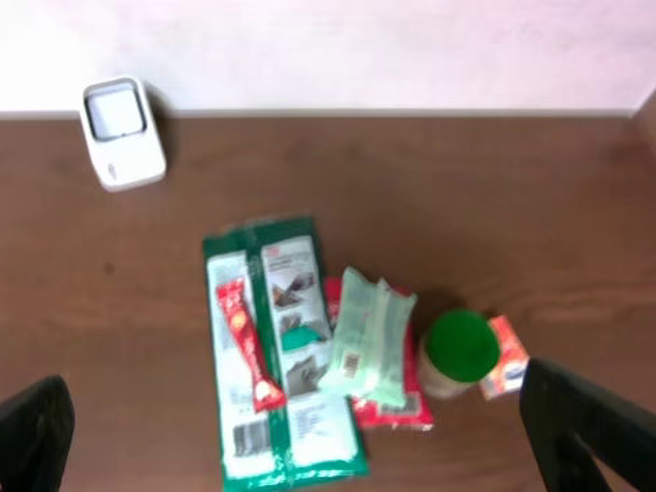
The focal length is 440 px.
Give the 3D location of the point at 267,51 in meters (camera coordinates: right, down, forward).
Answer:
(-0.082, -0.260, 0.585)

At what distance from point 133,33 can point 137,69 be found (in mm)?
56

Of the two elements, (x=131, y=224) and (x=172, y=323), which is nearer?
(x=172, y=323)

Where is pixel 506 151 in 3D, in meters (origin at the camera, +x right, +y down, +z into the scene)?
(0.263, -0.142, 0.686)

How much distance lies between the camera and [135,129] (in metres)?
0.55

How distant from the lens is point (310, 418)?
43.0 cm

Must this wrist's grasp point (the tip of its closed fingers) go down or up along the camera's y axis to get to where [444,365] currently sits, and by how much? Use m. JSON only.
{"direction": "down", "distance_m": 0.077}

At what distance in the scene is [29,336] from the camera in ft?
1.55

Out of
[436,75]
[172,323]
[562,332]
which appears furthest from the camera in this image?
[436,75]

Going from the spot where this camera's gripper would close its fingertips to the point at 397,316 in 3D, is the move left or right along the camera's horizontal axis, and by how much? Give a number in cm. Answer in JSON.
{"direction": "right", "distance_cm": 7.8}

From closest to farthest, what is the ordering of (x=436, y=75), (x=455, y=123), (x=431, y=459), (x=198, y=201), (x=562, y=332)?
(x=431, y=459)
(x=562, y=332)
(x=198, y=201)
(x=436, y=75)
(x=455, y=123)

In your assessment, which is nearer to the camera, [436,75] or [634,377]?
[634,377]

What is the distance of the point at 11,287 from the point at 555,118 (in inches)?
32.10

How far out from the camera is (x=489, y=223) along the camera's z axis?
61.3 cm

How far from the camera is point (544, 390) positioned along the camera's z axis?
91 mm

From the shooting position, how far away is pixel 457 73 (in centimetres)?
63.7

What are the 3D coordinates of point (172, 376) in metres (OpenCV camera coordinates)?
(-0.168, 0.142, 0.466)

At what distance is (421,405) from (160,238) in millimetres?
365

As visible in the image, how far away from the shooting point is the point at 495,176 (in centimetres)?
65.7

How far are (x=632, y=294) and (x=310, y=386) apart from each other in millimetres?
415

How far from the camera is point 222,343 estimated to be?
0.48m

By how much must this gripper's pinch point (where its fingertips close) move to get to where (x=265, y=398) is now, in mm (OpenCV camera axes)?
(-53, 117, 343)

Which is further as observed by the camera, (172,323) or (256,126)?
(256,126)

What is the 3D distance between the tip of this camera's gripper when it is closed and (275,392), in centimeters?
36.6

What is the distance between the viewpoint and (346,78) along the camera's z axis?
0.63 m

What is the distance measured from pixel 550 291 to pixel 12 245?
67.5 cm

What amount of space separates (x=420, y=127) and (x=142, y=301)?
18.72 inches
